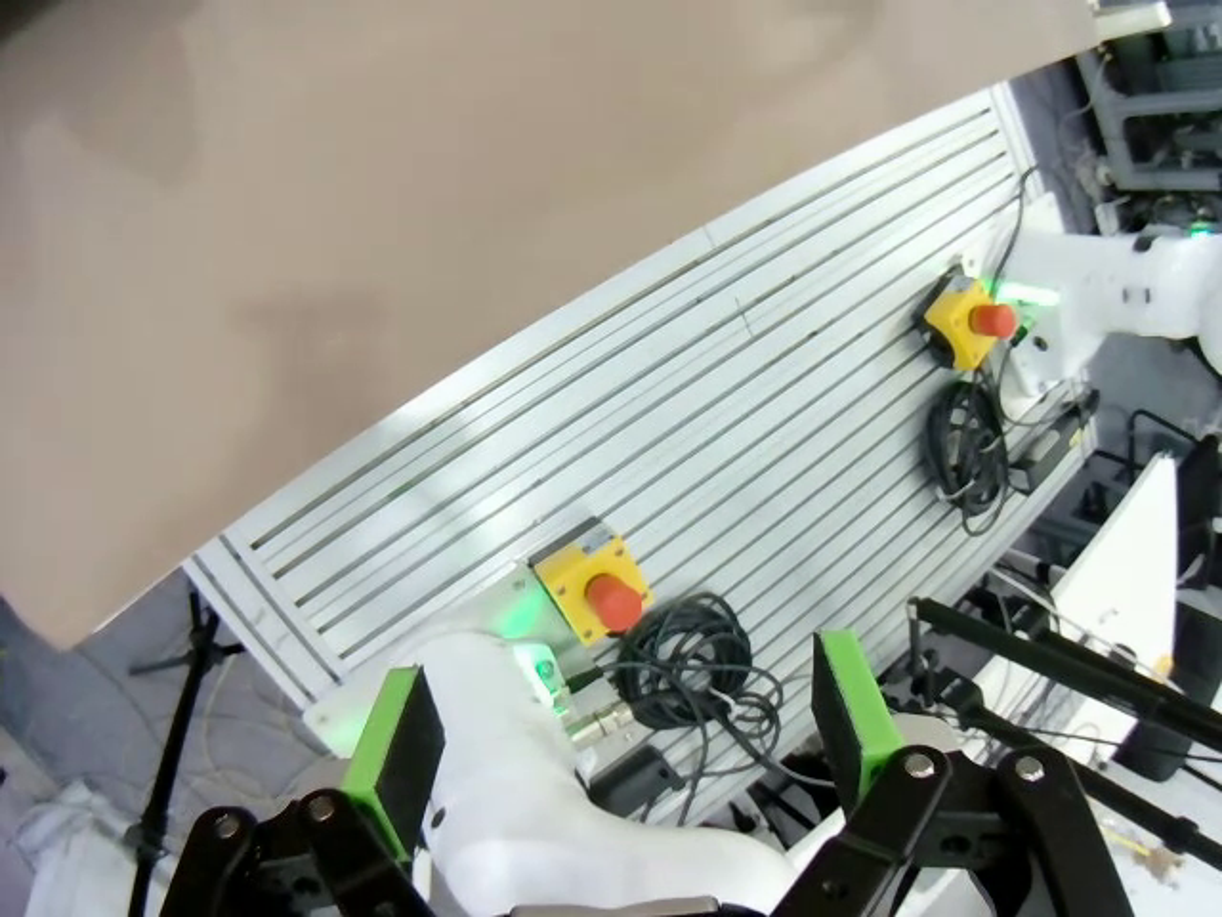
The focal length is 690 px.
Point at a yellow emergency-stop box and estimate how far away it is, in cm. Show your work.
Position in the image: (587, 572)
Edges: (558, 606), (631, 557)
Size in pixels = √((631 − 558)² + (606 − 557)²) = 88 px
True size ≈ 7.2 cm
Distance from the camera = focal length × true size ÷ size in pixels = 690 × 7.2 ÷ 88 = 56.5 cm
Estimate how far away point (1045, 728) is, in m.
0.859
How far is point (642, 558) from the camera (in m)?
0.644
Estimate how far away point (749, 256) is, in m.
0.615
